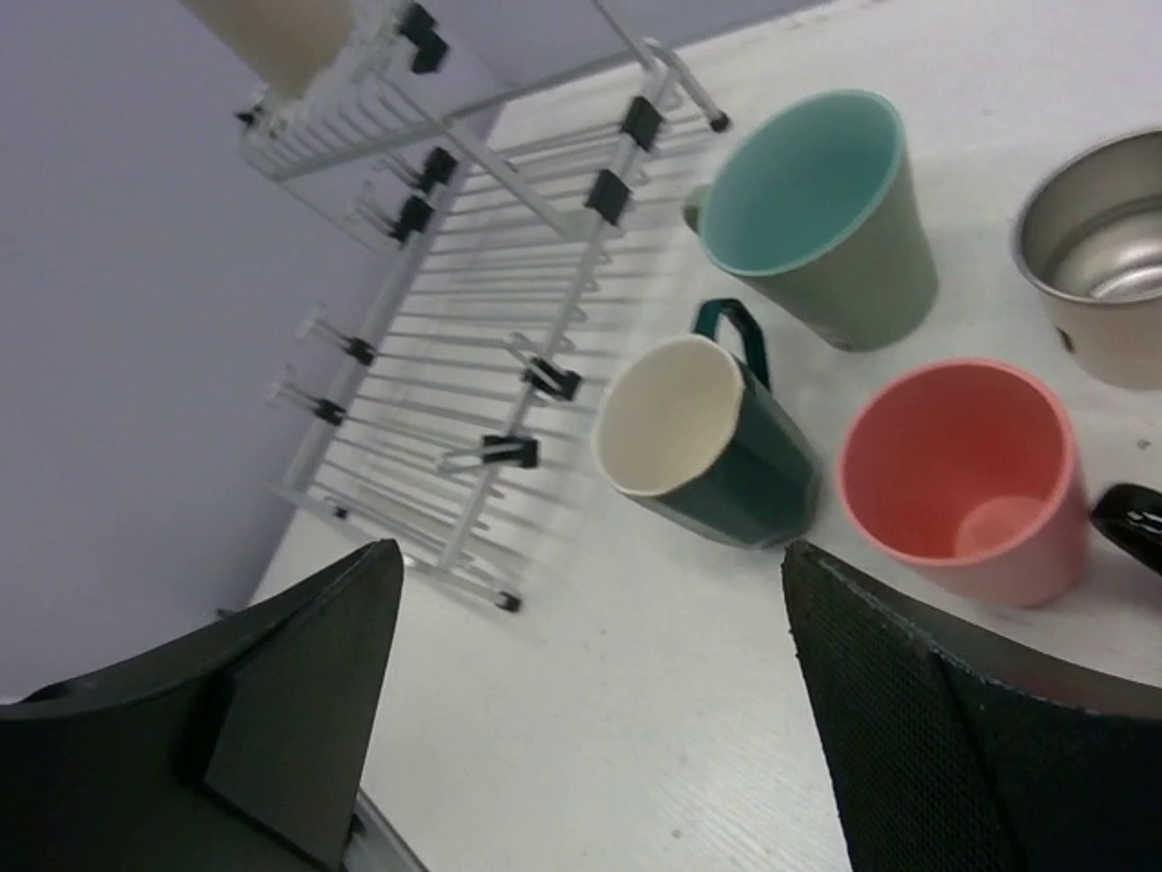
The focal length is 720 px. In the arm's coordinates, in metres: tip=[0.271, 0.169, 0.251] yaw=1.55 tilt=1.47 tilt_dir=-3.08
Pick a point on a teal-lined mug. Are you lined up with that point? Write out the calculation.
Teal-lined mug: pixel (748, 482)
Where the gripper would land if it went straight down: (950, 719)
Offset right in the picture ~ -0.041 m
Offset up in the picture ~ 0.097 m
Picture right, in the arm's axes = (cos(yaw), sin(yaw)) = (cos(1.55), sin(1.55)) = (0.021, 1.000)
Picture up, in the arm's axes = (-sin(yaw), cos(yaw)) = (-1.000, 0.021)
Move = offset right * picture right + offset up * picture up = -0.041 * (0.021, 1.000) + 0.097 * (-1.000, 0.021) = (-0.098, -0.039) m
Goal = tip + move = (0.271, 0.169) + (-0.098, -0.039) = (0.173, 0.130) m
Distance to move = sqrt((-0.098)**2 + (-0.039)**2) = 0.105 m
Lined up (within 0.02 m)? 0.105 >= 0.02, so no
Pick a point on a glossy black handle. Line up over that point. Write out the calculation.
Glossy black handle: pixel (1128, 513)
Where the gripper would land if it went straight down: (950, 719)
Offset right in the picture ~ 0.089 m
Offset up in the picture ~ 0.047 m
Picture right, in the arm's axes = (cos(yaw), sin(yaw)) = (cos(1.55), sin(1.55)) = (0.021, 1.000)
Picture up, in the arm's axes = (-sin(yaw), cos(yaw)) = (-1.000, 0.021)
Move = offset right * picture right + offset up * picture up = 0.089 * (0.021, 1.000) + 0.047 * (-1.000, 0.021) = (-0.045, 0.090) m
Goal = tip + move = (0.271, 0.169) + (-0.045, 0.090) = (0.226, 0.259) m
Distance to move = sqrt((-0.045)**2 + 0.090**2) = 0.101 m
Lined up already (within 0.02 m)? 0.101 >= 0.02, so no
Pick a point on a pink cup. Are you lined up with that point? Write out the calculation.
Pink cup: pixel (963, 485)
Where the gripper would land if it went straight down: (950, 719)
Offset right in the picture ~ 0.036 m
Offset up in the picture ~ 0.091 m
Picture right, in the arm's axes = (cos(yaw), sin(yaw)) = (cos(1.55), sin(1.55)) = (0.021, 1.000)
Picture up, in the arm's axes = (-sin(yaw), cos(yaw)) = (-1.000, 0.021)
Move = offset right * picture right + offset up * picture up = 0.036 * (0.021, 1.000) + 0.091 * (-1.000, 0.021) = (-0.090, 0.038) m
Goal = tip + move = (0.271, 0.169) + (-0.090, 0.038) = (0.181, 0.207) m
Distance to move = sqrt((-0.090)**2 + 0.038**2) = 0.098 m
Lined up (within 0.02 m)? 0.098 >= 0.02, so no
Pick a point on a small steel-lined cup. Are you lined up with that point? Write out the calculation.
Small steel-lined cup: pixel (1086, 244)
Where the gripper would land if it went straight down: (950, 719)
Offset right in the picture ~ 0.116 m
Offset up in the picture ~ 0.179 m
Picture right, in the arm's axes = (cos(yaw), sin(yaw)) = (cos(1.55), sin(1.55)) = (0.021, 1.000)
Picture up, in the arm's axes = (-sin(yaw), cos(yaw)) = (-1.000, 0.021)
Move = offset right * picture right + offset up * picture up = 0.116 * (0.021, 1.000) + 0.179 * (-1.000, 0.021) = (-0.177, 0.120) m
Goal = tip + move = (0.271, 0.169) + (-0.177, 0.120) = (0.094, 0.289) m
Distance to move = sqrt((-0.177)**2 + 0.120**2) = 0.214 m
Lined up (within 0.02 m)? 0.214 >= 0.02, so no
